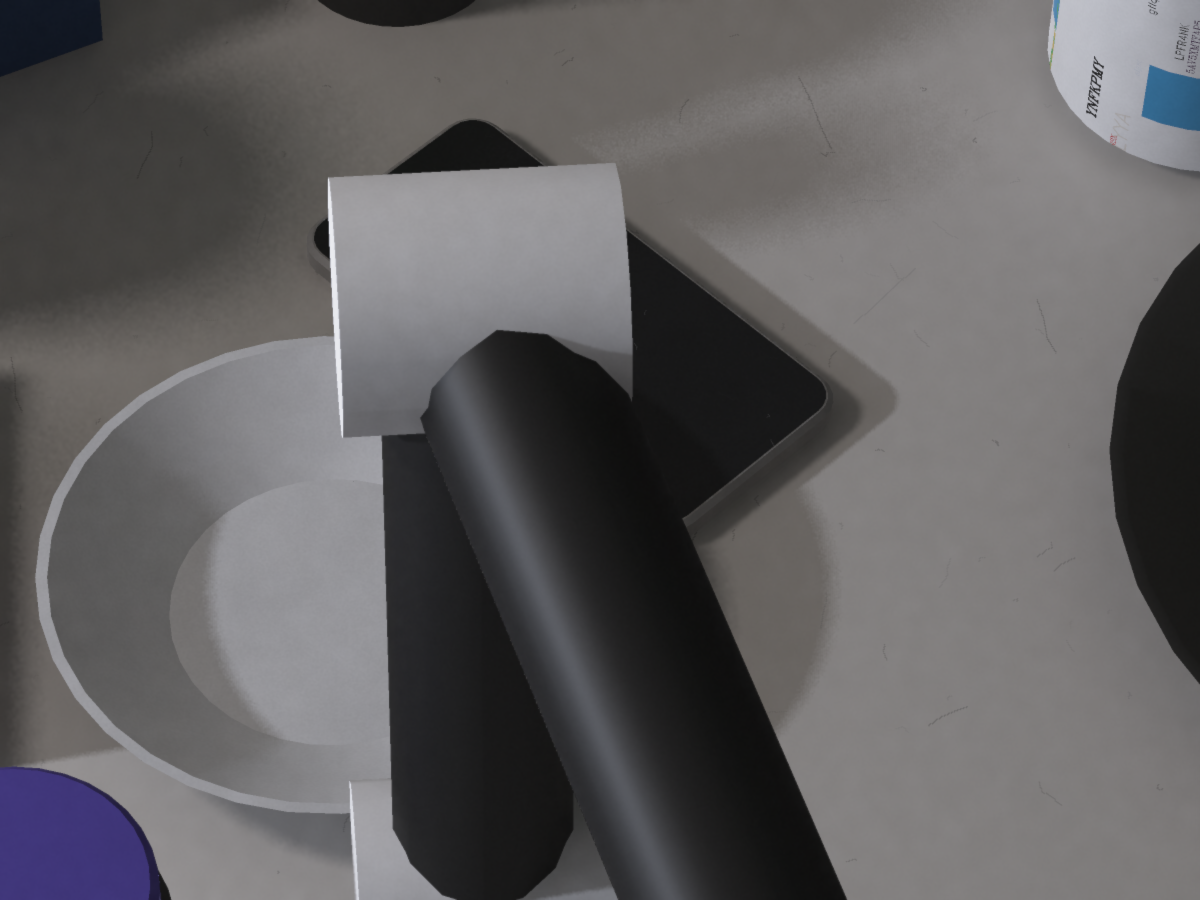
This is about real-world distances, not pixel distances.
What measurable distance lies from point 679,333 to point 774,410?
0.036 meters

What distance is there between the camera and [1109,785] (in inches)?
51.62

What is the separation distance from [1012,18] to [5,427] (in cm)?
31.5

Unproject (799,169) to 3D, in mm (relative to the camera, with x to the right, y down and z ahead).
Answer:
(55, -78, 1434)

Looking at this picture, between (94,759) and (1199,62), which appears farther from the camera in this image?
(1199,62)

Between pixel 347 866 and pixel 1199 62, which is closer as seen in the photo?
pixel 347 866

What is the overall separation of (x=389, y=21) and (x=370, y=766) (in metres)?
0.259

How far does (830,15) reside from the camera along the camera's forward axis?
147.0 centimetres

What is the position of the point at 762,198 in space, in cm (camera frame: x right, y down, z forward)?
(4.5, -7.0, 142.7)

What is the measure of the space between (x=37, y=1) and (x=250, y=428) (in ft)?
0.501

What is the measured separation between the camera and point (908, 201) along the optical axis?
142.8 centimetres

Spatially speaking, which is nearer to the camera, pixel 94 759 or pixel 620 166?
pixel 94 759

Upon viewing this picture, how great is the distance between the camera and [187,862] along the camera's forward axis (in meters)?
1.291

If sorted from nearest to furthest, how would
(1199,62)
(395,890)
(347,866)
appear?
(395,890)
(347,866)
(1199,62)

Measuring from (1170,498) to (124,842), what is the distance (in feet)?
1.109

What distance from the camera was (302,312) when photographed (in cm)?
139.9

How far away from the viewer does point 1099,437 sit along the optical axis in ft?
4.525

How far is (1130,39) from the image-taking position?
139.9 cm

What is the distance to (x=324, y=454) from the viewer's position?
1.361 m

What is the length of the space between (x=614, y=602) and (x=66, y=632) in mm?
361

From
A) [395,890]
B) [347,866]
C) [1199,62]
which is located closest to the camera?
[395,890]

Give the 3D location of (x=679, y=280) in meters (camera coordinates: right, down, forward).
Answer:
(0.022, -0.046, 1.398)

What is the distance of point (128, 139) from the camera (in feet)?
4.709
